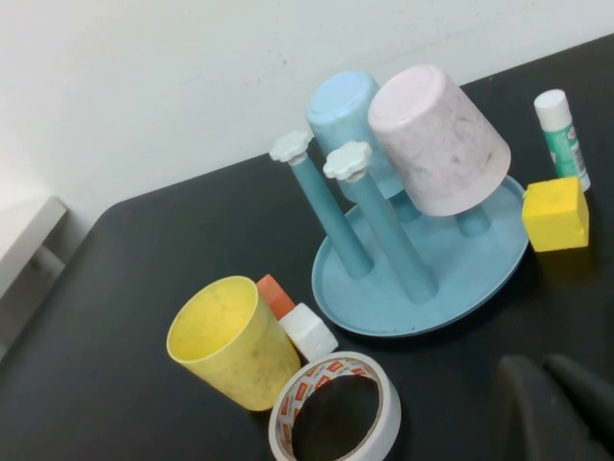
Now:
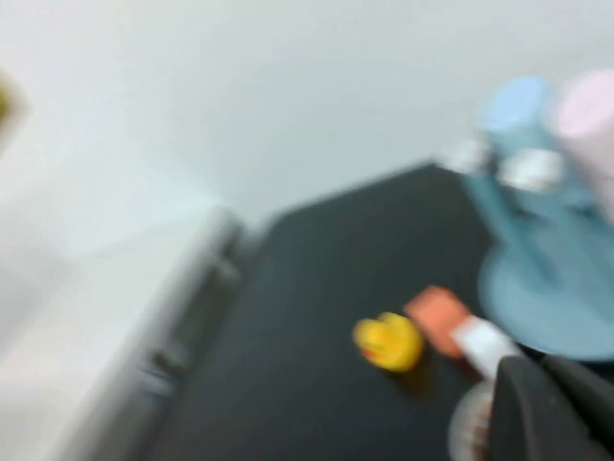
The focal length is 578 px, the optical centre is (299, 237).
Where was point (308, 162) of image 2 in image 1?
[141, 148]
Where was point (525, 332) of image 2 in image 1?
[344, 316]
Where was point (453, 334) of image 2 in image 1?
[281, 320]
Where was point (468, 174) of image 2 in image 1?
[295, 164]
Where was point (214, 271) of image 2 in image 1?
[33, 264]
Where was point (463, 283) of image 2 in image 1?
[293, 271]
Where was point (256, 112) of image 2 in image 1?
[81, 91]
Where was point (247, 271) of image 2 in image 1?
[71, 263]
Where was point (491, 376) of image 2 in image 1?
[314, 360]
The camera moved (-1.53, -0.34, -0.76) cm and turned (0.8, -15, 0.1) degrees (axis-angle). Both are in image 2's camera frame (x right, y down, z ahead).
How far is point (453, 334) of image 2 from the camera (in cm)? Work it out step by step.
Match in image 1: (281, 320)
Lens distortion: small
With the camera's turn undone = (281, 320) rotated by (-0.8, 15, -0.1) degrees = (435, 331)
Parallax in x = 435 - 453 = -18 px
Pixels from centre = 435 - 299 = 136 px
Depth = (focal length * move right - pixels from centre * move ahead) / parallax = (578 * (-1.53) - 136 * (-0.76)) / (-18) = (-884.34 - (-103.36)) / (-18) = -780.98 / (-18) = 43.4 cm
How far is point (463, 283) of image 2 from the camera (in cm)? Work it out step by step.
Match in image 1: (293, 271)
Lens distortion: small
With the camera's turn undone = (293, 271) rotated by (-0.8, 15, -0.1) degrees = (448, 280)
Parallax in x = 448 - 463 = -15 px
Pixels from centre = 448 - 299 = 149 px
Depth = (focal length * move right - pixels from centre * move ahead) / parallax = (578 * (-1.53) - 149 * (-0.76)) / (-15) = (-884.34 - (-113.24)) / (-15) = -771.1 / (-15) = 51.4 cm
